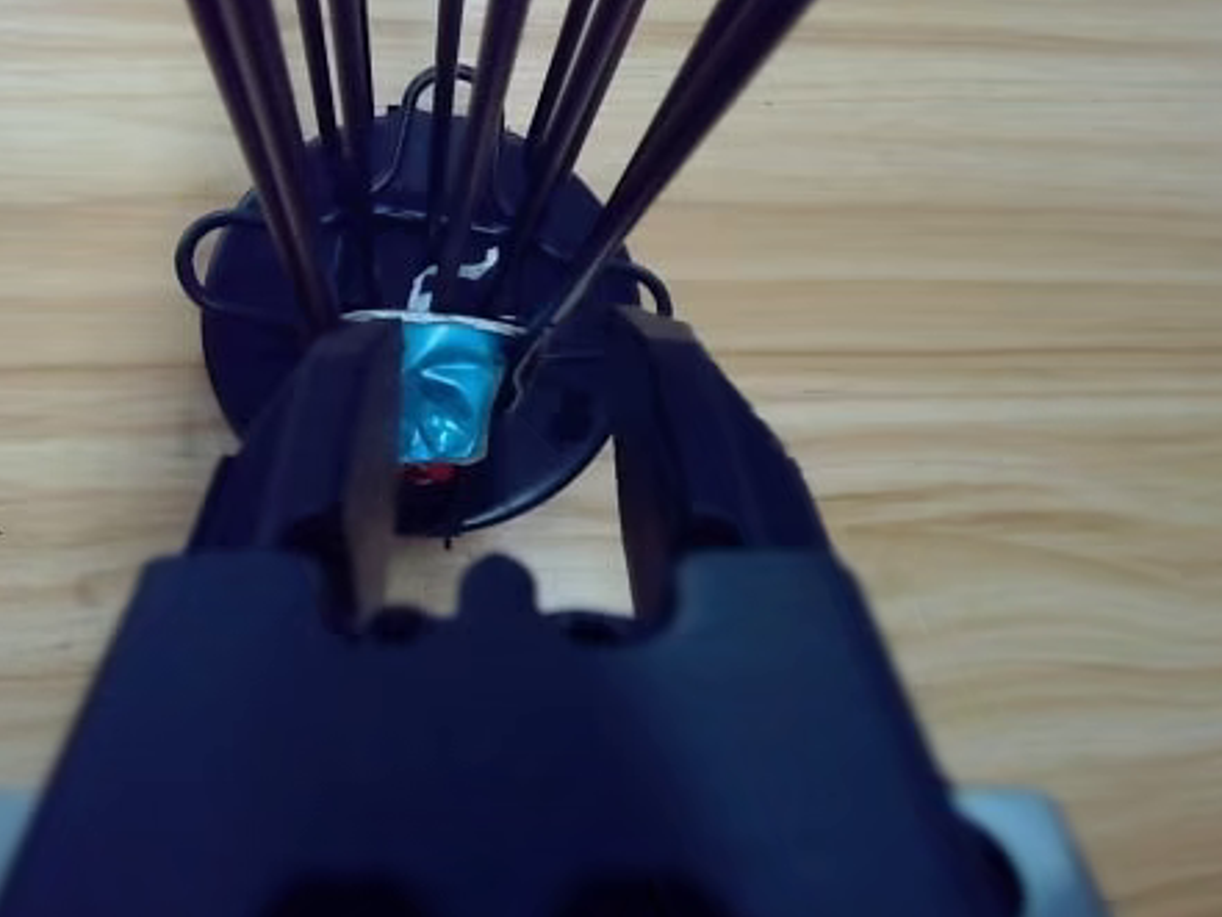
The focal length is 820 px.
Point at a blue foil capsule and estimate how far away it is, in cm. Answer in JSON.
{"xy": [447, 394], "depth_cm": 14.2}
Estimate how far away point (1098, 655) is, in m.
0.221
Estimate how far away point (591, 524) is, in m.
0.213
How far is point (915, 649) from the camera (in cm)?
21.5
